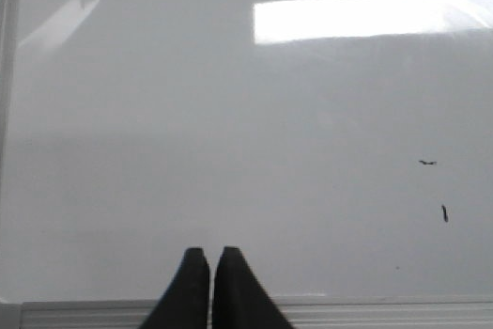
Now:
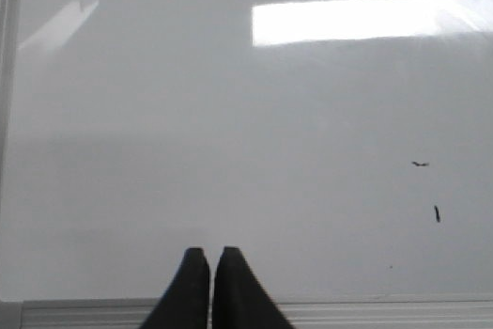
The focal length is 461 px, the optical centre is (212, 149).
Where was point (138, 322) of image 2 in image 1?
[137, 324]
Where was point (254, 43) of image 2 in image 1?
[257, 41]
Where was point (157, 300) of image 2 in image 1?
[156, 301]
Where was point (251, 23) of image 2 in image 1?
[253, 20]
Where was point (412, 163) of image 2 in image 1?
[419, 161]
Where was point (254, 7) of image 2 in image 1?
[257, 5]
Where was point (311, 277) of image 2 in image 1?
[316, 279]
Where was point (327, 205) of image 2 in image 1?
[332, 205]
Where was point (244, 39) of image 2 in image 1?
[246, 37]
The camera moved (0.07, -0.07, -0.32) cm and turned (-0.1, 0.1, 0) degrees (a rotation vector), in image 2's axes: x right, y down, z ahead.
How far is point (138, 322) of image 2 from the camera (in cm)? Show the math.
In image 1: (137, 324)
Lens distortion: small
Corrected for the turn = (137, 324) rotated by (0.1, -0.1, 0) degrees = (136, 323)
Disparity in x = 136 − 138 = -2 px, too small to triangulate
Depth by eye ≈ 17.0 cm
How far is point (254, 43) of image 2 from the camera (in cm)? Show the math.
In image 1: (257, 41)
Lens distortion: small
Corrected for the turn = (257, 41) rotated by (0.1, -0.1, 0) degrees = (256, 40)
Disparity in y = 40 − 43 = -3 px, too small to triangulate
Depth by eye ≈ 19.4 cm
